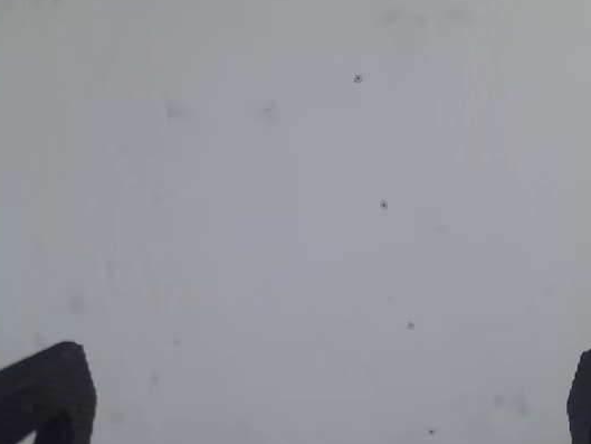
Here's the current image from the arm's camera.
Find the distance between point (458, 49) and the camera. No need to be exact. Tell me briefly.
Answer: Roughly 444 millimeters.
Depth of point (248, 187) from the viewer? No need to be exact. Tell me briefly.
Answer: Somewhere near 467 millimeters.
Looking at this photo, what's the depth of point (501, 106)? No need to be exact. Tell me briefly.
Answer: Roughly 449 millimeters.
